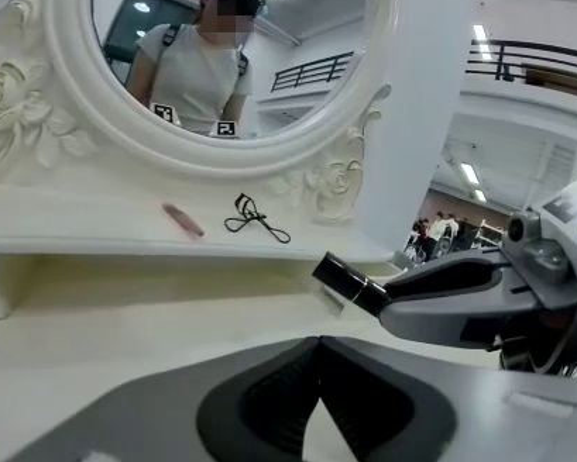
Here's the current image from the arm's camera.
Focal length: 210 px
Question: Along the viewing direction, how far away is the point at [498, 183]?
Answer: Roughly 287.8 centimeters.

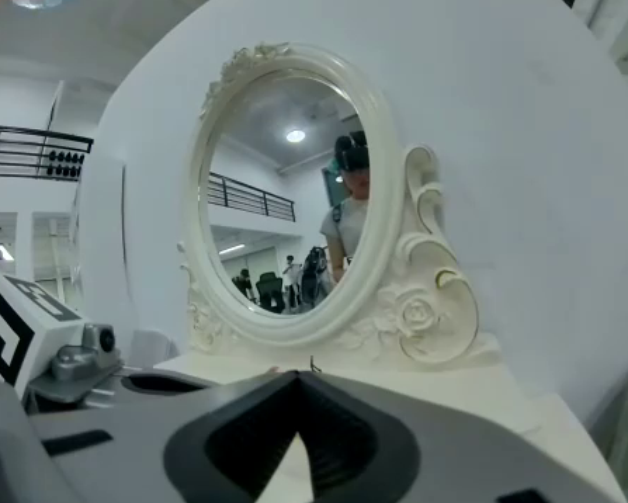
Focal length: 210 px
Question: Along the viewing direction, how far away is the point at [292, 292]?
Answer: Roughly 41.1 centimeters.

